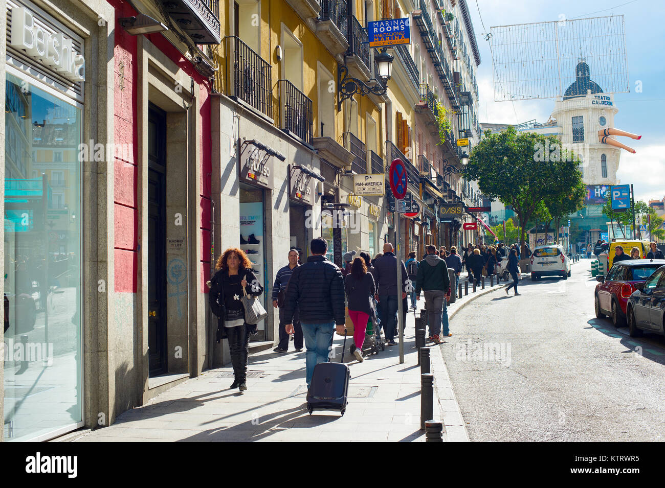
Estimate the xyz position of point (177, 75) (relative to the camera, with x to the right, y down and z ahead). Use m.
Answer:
(-2.11, -2.29, 8.71)

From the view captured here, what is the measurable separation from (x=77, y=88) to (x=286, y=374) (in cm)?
483

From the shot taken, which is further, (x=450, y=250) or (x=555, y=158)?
(x=555, y=158)

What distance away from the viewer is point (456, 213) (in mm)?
40750

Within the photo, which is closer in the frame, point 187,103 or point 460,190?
point 187,103

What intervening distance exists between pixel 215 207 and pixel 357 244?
33.3 ft

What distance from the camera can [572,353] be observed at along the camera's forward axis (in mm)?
10719

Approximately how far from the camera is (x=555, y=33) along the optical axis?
19.7 meters

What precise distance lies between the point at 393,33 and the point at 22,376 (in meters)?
15.9

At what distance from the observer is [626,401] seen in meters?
7.02

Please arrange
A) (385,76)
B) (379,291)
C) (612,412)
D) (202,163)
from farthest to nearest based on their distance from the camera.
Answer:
(385,76)
(379,291)
(202,163)
(612,412)

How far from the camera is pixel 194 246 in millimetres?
9148

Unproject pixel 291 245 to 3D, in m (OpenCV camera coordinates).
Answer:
(-0.97, 0.04, 15.10)

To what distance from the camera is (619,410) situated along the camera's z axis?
6633mm

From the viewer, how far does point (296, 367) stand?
9.88 m

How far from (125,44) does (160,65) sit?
38.0 inches

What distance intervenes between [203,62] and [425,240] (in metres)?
27.7

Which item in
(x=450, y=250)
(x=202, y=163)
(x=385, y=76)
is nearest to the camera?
(x=202, y=163)

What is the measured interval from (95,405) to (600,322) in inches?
482

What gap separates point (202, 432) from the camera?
5.91m

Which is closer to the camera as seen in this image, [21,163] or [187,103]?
[21,163]

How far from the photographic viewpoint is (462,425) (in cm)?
596
